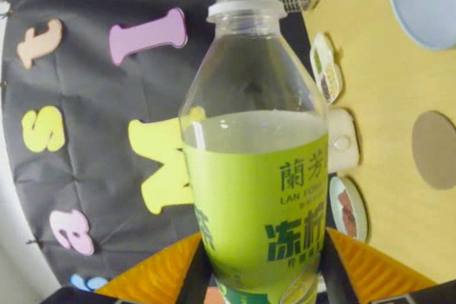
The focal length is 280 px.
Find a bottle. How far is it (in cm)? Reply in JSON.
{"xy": [253, 114], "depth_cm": 9.5}
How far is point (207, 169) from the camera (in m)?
0.100
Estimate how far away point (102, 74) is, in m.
0.819
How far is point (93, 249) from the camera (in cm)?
82.9
